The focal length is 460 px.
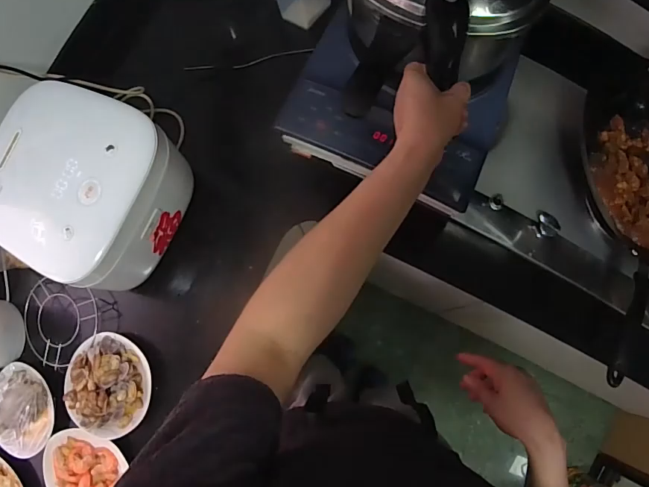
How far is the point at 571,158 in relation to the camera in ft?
2.58

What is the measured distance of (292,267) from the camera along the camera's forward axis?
1.290 feet

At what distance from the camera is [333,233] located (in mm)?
396

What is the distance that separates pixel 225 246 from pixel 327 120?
0.35 m

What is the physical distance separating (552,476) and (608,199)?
50.0cm

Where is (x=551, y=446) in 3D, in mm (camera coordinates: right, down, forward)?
(243, 203, 402)

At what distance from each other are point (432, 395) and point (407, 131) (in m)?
1.25

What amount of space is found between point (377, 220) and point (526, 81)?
0.61m

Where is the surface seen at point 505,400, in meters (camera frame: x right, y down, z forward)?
(0.203, 0.167, 0.457)

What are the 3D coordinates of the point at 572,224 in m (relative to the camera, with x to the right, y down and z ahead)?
(0.463, -0.043, 0.765)

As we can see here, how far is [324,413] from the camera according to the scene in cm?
53.3

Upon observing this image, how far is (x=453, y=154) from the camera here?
0.64 m

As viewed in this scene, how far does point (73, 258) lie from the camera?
22.85 inches

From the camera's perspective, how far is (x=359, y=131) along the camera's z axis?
63.4 cm

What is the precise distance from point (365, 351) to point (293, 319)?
119.3cm

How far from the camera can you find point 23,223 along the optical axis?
0.58 m

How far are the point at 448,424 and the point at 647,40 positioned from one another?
1260 millimetres

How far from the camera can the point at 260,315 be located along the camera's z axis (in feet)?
1.26
